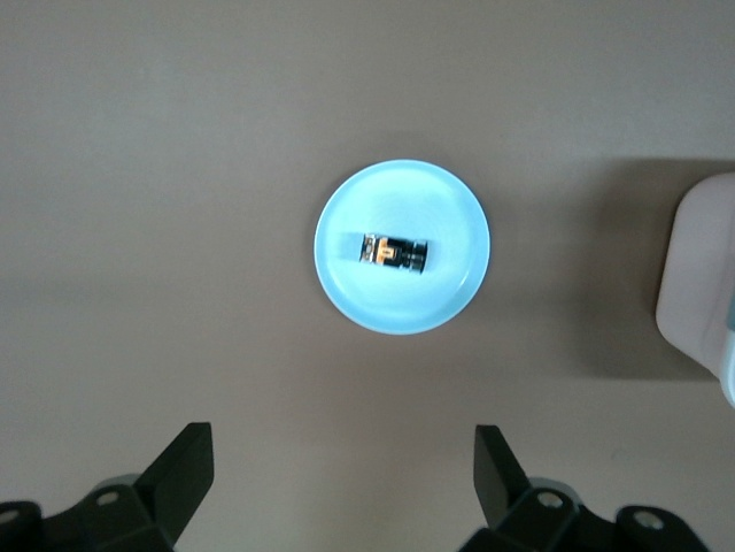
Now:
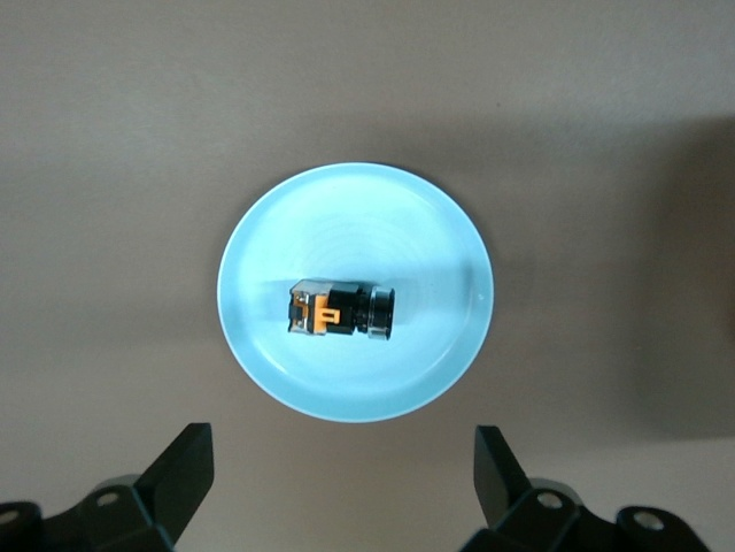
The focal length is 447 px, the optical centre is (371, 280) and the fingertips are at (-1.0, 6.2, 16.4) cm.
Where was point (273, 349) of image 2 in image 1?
[342, 279]
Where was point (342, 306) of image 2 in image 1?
[395, 247]
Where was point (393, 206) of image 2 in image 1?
[431, 192]
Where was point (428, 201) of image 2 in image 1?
[454, 191]
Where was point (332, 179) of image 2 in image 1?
[396, 170]
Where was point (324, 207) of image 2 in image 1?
[388, 187]
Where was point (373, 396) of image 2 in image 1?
[403, 319]
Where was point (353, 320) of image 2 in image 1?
[401, 258]
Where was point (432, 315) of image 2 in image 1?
[448, 266]
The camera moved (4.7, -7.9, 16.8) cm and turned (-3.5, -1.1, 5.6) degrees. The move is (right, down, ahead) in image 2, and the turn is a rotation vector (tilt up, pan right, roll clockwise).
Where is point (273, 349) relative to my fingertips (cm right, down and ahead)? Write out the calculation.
Match in image 1: (342, 279)
Lens distortion: small
Without the rotation = (342, 279) rotated by (3.5, 1.1, -5.6) degrees = (349, 254)
Disparity in y = 254 - 349 = -95 px
Pixels from centre = 254 - 280 = -26 px
Depth = (focal length × move down - pixels from centre × move ahead) / disparity = (447 × (-7.9) - (-26) × 16.8) / (-95) = (-3531.3 - (-436.8)) / (-95) = -3094.5 / (-95) = 32.6 cm
Right of the camera = (x - centre x) × depth / focal length = (273 - 371) × 32.6 / 447 = -7.1 cm
Down from the camera = (y - centre y) × depth / focal length = (349 - 280) × 32.6 / 447 = 5.0 cm
From the fingertips = (right, down, depth) - fingertips = (-7.1, 5.0, 32.6) - (-1.0, 6.2, 16.4) = (-6.1, -1.2, 16.2) cm
Between the fingers? no
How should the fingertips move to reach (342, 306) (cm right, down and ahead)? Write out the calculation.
Match in image 1: (395, 247)
Lens distortion: small
Without the rotation = (395, 247) rotated by (3.5, 1.1, -5.6) degrees = (399, 217)
Disparity in y = 217 - 306 = -89 px
Pixels from centre = 217 - 280 = -63 px
Depth = (focal length × move down - pixels from centre × move ahead) / disparity = (447 × (-7.9) - (-63) × 16.8) / (-89) = (-3531.3 - (-1058.4)) / (-89) = -2472.9 / (-89) = 27.8 cm
Right of the camera = (x - centre x) × depth / focal length = (342 - 371) × 27.8 / 447 = -1.8 cm
Down from the camera = (y - centre y) × depth / focal length = (306 - 280) × 27.8 / 447 = 1.6 cm
From the fingertips = (right, down, depth) - fingertips = (-1.8, 1.6, 27.8) - (-1.0, 6.2, 16.4) = (-0.8, -4.6, 11.4) cm
Between the fingers? no
